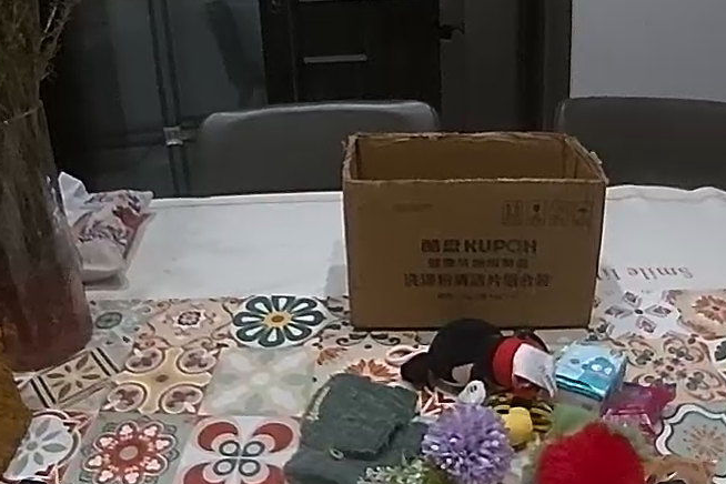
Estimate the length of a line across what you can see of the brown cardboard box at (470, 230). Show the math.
Real span ~ 22.6 cm
Edge pixels: (345, 230), (601, 230)
Apparent span = 601 - 345 = 256 px
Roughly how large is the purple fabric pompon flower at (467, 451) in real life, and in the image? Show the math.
Real span ~ 5.1 cm
Edge pixels: (447, 473), (499, 417)
Apparent span = sqrt((499 - 447)**2 + (473 - 417)**2) = 76 px
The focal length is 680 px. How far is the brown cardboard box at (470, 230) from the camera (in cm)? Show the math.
Distance from the camera = focal length * real span / apparent span = 680 * 22.6 / 256 = 60.0 cm
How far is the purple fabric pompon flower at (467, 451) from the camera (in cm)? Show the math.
Distance from the camera = focal length * real span / apparent span = 680 * 5.1 / 76 = 45.6 cm
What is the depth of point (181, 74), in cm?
180.8
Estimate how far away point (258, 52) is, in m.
1.772
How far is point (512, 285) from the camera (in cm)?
60.8
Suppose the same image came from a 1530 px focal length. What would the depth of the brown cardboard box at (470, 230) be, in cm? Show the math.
Distance from the camera = focal length * real span / apparent span = 1530 * 22.6 / 256 = 135.1 cm
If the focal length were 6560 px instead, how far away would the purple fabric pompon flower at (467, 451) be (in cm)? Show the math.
Distance from the camera = focal length * real span / apparent span = 6560 * 5.1 / 76 = 440.2 cm
